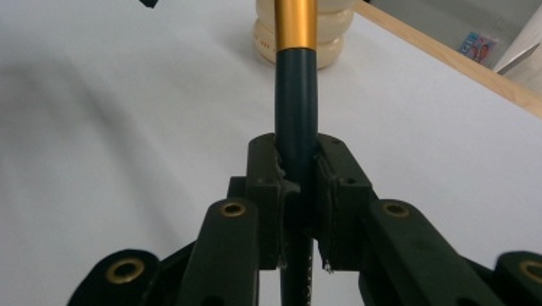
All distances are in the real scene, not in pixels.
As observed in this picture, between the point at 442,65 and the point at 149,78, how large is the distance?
34.7 cm

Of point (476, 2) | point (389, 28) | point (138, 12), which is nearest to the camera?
point (138, 12)

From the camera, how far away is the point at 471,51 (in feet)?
4.771

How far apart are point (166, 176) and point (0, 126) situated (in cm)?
13.5

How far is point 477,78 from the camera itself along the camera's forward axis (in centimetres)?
42.5

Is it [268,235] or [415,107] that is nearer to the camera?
[268,235]

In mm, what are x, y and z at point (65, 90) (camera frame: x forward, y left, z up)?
(267, 179, 55)

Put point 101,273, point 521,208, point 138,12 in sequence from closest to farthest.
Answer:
point 101,273, point 521,208, point 138,12

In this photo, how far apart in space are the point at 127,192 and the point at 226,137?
0.282 ft

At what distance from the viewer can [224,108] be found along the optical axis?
28.1 cm

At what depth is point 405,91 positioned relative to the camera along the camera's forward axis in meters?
0.340

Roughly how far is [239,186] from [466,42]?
68.52 inches

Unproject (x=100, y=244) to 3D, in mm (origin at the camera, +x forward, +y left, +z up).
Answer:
(187, 102, -55)

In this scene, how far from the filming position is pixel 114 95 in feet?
0.893

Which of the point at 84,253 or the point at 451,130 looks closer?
the point at 84,253

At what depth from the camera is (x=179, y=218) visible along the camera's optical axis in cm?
20.5

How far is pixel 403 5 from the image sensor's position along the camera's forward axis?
1640 millimetres

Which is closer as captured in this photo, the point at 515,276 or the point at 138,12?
the point at 515,276

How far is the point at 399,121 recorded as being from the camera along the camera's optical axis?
304 millimetres

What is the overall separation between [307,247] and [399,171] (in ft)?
0.651

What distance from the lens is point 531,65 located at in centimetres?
178.0

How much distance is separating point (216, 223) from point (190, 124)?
209 millimetres

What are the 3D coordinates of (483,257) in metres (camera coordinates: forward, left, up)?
(0.218, -0.145, -0.072)
